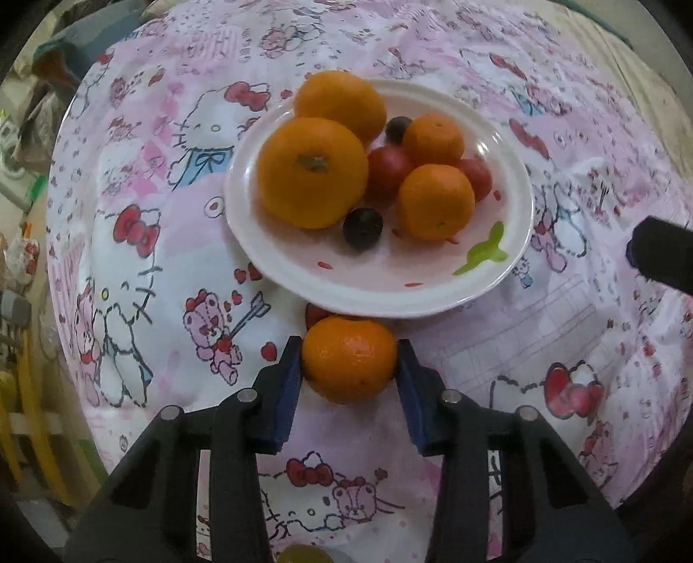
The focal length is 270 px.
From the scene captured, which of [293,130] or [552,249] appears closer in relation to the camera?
[293,130]

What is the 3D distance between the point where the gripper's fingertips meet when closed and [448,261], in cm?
7.4

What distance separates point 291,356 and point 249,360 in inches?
1.69

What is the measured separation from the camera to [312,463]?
0.111 meters

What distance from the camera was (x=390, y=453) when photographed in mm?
115

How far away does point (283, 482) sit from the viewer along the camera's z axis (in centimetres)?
10.5

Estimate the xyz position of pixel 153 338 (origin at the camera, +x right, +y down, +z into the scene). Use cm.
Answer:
(-10.9, 3.4, 11.8)

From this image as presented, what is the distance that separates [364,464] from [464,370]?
7.3 centimetres

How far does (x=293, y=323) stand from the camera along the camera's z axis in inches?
5.37

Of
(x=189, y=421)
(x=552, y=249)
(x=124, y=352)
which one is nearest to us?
(x=189, y=421)

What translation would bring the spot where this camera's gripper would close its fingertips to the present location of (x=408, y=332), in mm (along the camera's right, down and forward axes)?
(32, -6, 5)

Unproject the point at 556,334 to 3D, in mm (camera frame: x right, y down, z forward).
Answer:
(130, 35, 126)

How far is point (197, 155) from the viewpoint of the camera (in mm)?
170

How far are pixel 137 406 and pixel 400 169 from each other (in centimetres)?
21.2

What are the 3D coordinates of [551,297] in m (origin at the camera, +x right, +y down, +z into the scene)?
(0.130, 0.012, 0.134)

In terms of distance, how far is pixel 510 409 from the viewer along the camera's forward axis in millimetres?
118

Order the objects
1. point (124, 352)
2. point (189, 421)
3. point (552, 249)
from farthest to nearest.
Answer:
point (552, 249) > point (124, 352) > point (189, 421)

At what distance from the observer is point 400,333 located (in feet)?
0.444

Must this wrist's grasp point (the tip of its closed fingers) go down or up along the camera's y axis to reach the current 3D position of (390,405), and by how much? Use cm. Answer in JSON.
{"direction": "down", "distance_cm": 3.0}

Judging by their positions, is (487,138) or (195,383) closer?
(195,383)

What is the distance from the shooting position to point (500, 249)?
0.428 ft

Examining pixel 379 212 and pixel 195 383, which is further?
pixel 379 212

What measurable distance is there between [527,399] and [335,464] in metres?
0.114

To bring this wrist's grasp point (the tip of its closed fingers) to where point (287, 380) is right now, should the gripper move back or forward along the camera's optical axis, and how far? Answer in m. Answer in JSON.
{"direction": "back", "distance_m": 0.044}

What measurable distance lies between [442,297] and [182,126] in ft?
0.823

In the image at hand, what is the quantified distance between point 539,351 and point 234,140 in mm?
258

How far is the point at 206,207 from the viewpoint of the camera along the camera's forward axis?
5.93 inches
